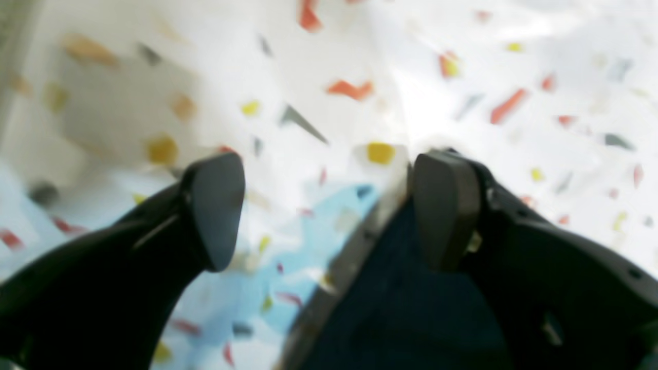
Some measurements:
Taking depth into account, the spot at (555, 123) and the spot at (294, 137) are 12.5 centimeters apart.
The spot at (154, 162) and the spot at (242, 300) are 7.6 centimeters apart.
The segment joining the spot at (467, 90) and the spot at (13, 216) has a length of 20.5 centimeters.
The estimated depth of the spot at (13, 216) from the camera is 11.6 centimeters.
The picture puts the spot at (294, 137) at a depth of 12.3 centimeters.
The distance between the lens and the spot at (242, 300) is 13.8 centimeters.
